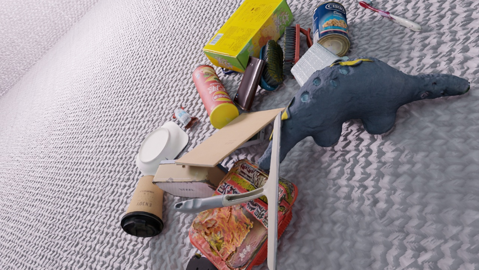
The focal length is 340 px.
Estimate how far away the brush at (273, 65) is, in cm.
82.8
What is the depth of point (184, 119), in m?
0.935
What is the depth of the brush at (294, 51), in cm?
80.0
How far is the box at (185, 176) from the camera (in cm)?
74.4
